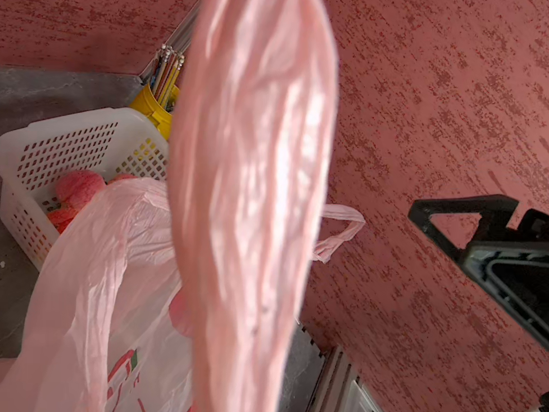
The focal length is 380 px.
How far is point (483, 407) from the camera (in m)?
0.734
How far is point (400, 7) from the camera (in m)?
0.684
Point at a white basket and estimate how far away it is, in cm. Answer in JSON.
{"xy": [110, 141], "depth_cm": 58.3}
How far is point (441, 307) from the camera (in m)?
0.736
